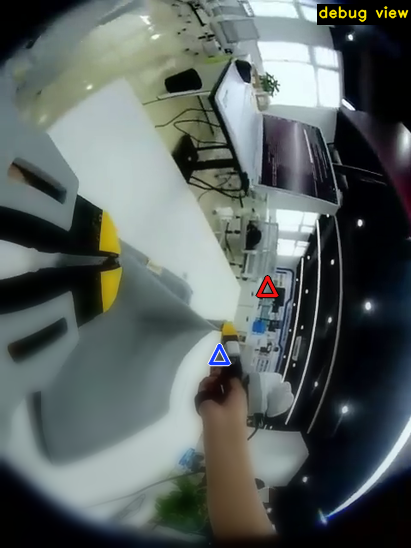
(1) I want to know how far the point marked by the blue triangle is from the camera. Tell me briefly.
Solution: Somewhere near 0.9 feet.
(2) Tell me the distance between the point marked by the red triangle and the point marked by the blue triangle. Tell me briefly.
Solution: Somewhere around 19.7 feet.
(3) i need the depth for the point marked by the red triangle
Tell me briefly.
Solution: Its depth is about 19.2 feet.
